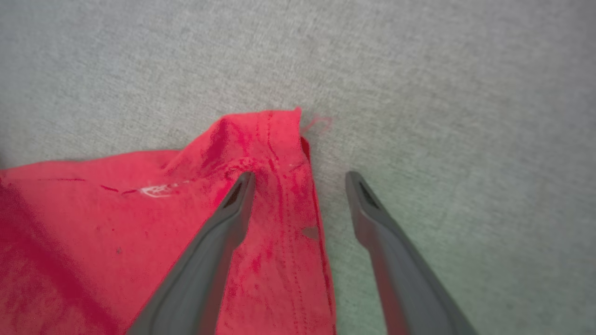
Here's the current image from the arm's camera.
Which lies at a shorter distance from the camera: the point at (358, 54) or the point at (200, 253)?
The point at (200, 253), by the look of it.
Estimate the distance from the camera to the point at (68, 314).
Depth: 129 mm.
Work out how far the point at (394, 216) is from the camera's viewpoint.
The camera is 105 mm from the point at (394, 216).
